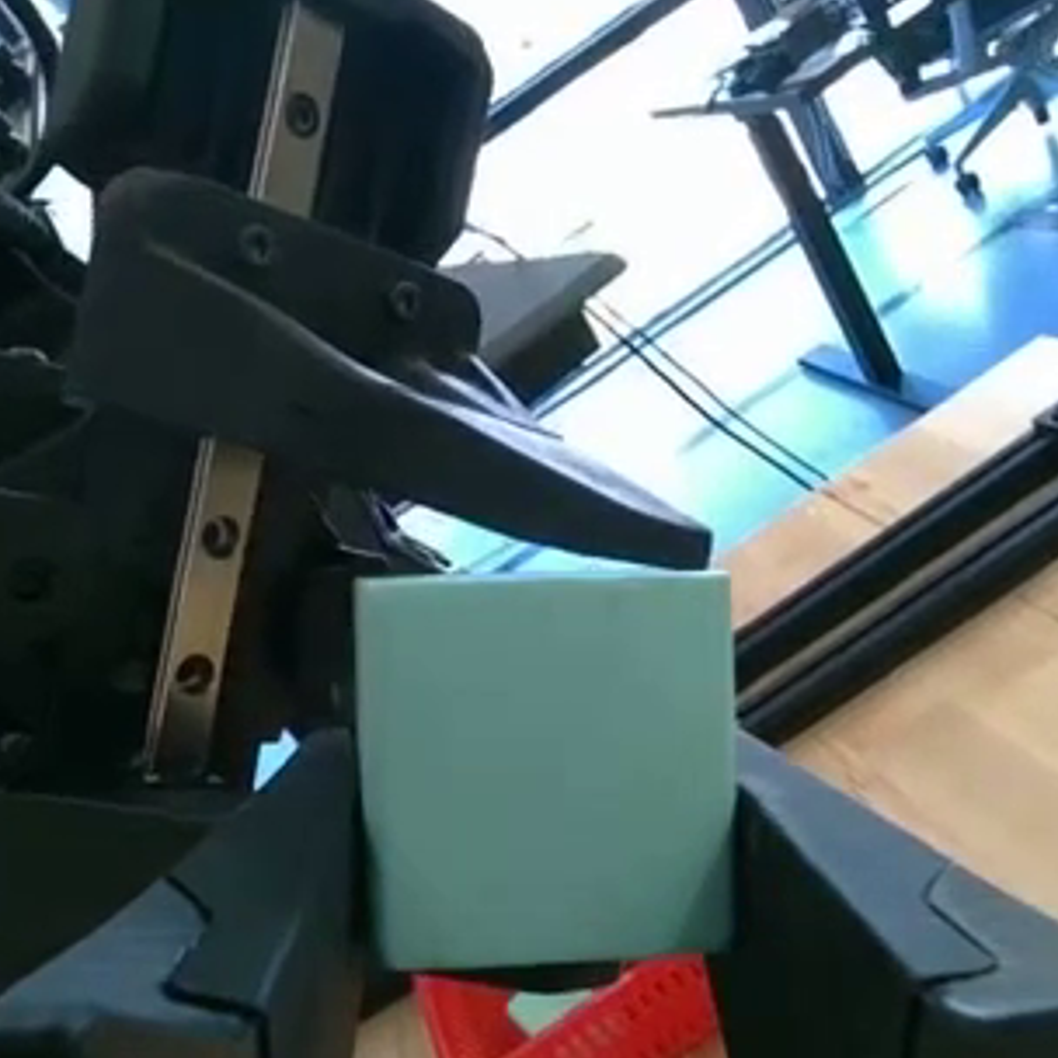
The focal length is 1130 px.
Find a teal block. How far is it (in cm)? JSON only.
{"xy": [548, 683], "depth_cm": 9.0}
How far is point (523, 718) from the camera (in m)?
0.090
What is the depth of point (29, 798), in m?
0.147
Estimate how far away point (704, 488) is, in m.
2.755
